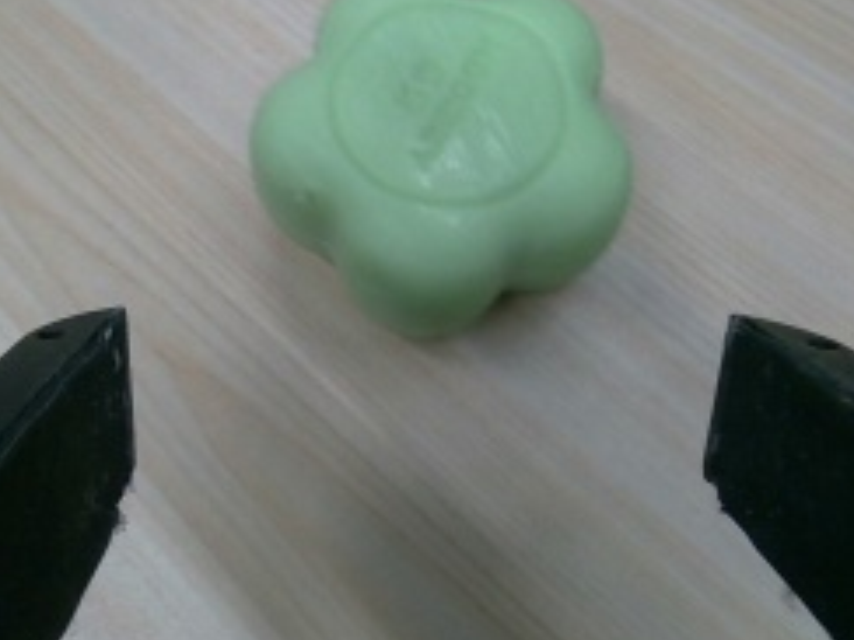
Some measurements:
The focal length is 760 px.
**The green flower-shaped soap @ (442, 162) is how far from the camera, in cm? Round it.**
12

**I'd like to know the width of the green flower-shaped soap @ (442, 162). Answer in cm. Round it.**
6

